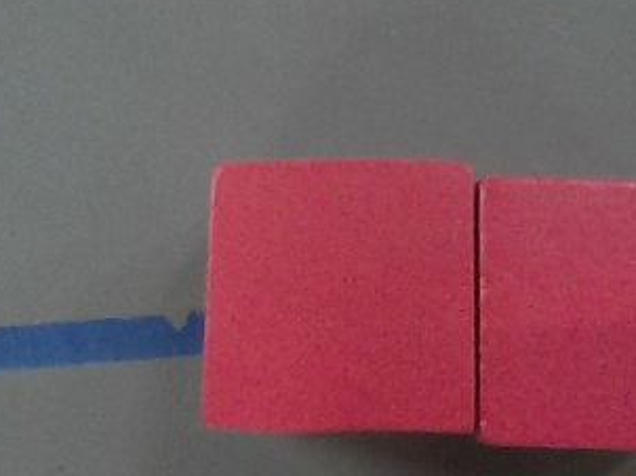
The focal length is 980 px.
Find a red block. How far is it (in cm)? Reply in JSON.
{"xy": [615, 340], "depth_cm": 17.9}
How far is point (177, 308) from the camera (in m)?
0.231
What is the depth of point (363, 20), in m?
0.243
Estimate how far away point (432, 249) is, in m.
0.180
